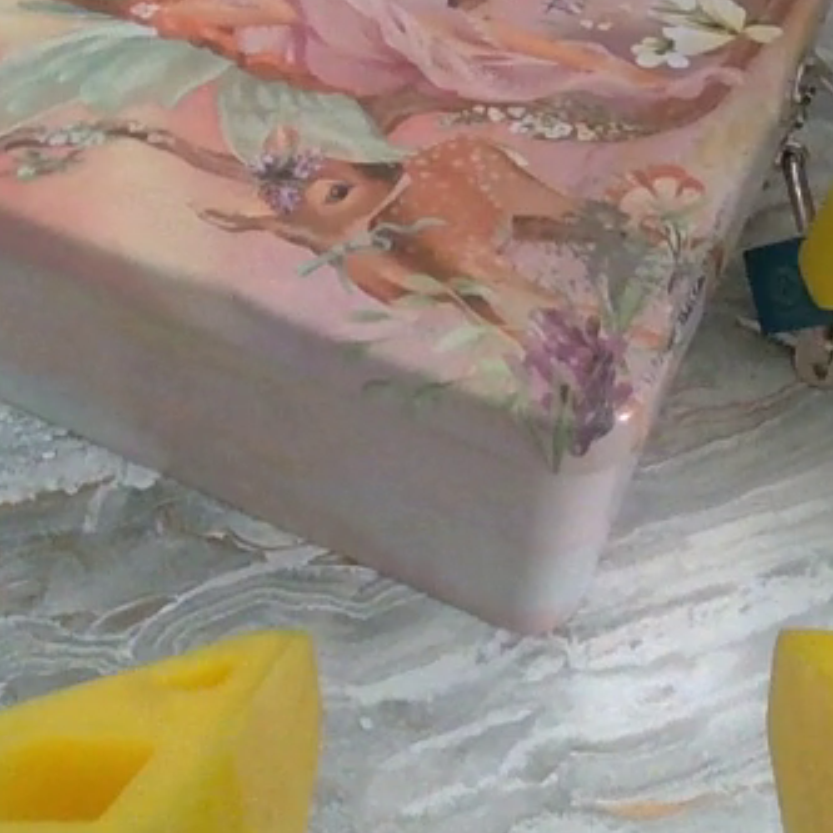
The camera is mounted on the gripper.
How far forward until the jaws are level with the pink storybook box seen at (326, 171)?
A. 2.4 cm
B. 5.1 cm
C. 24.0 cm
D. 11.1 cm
D

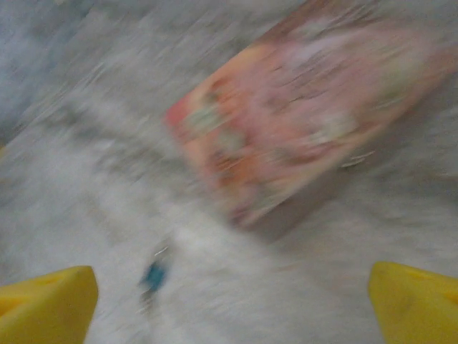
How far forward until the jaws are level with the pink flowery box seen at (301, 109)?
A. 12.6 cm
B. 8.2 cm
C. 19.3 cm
C

